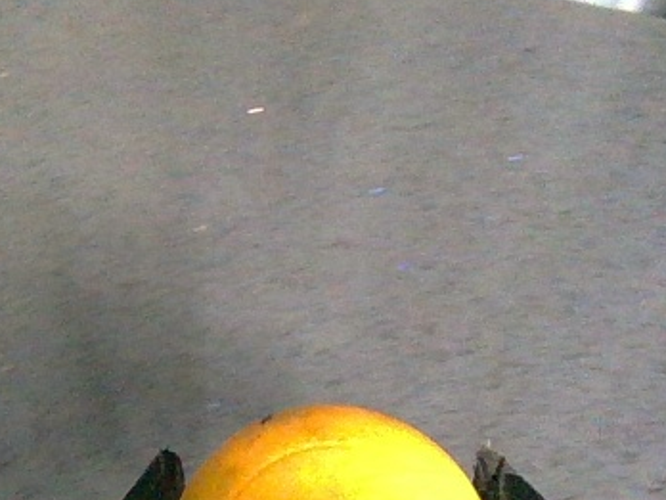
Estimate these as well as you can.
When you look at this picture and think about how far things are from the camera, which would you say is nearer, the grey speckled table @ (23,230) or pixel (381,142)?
The grey speckled table @ (23,230)
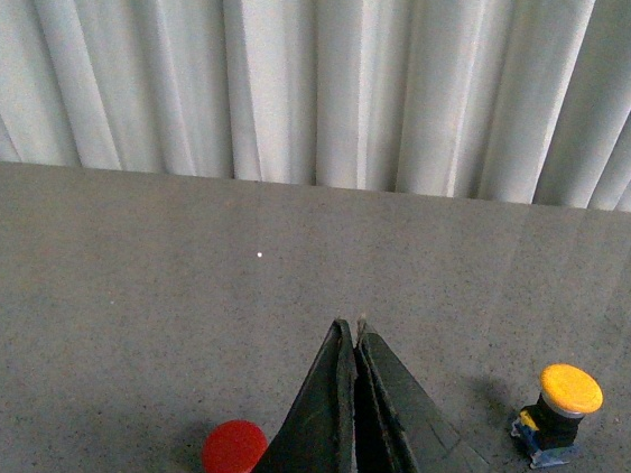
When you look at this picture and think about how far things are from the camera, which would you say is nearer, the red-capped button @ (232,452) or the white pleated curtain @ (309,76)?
The red-capped button
